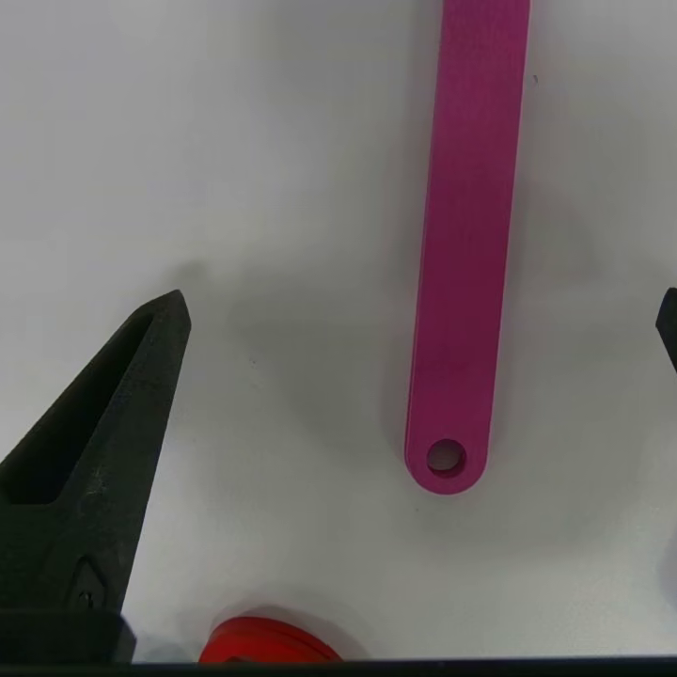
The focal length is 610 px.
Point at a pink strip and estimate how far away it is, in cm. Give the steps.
Position in the image: (464, 386)
Endpoints: (423, 241), (506, 248)
Apparent size = sqrt((506 - 423)^2 + (248 - 241)^2) = 83 px
True size ≈ 1.8 cm
Depth = focal length * true size / apparent size = 610 * 1.8 / 83 = 13.2 cm
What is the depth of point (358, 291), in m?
0.143
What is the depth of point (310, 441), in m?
0.145
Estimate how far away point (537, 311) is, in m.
0.144
